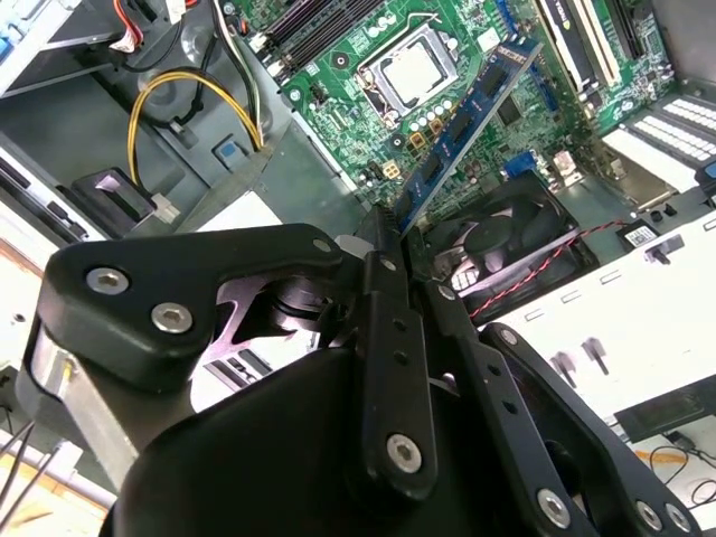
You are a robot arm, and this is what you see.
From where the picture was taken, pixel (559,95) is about 29.3 centimeters away.
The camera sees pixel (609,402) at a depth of 53.2 centimeters.
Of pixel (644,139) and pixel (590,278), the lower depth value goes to pixel (590,278).
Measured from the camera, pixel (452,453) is 7.6 centimeters away.
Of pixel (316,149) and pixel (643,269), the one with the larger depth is pixel (316,149).
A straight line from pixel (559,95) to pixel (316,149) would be 18.5 centimeters long.
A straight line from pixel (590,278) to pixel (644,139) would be 14.4 centimeters long.
